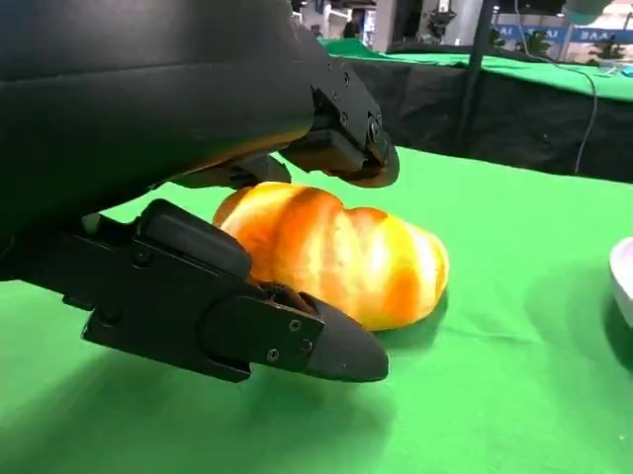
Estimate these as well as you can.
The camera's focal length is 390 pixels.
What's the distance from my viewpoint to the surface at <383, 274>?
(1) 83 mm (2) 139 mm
(2) 139 mm
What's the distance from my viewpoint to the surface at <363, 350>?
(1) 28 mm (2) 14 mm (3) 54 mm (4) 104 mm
(4) 104 mm
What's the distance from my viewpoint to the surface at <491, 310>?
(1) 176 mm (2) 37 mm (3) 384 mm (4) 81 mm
(1) 176 mm
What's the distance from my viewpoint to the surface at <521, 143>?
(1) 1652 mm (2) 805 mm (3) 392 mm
(2) 805 mm
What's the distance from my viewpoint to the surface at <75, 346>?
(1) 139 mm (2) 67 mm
(1) 139 mm
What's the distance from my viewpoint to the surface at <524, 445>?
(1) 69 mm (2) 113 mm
(2) 113 mm
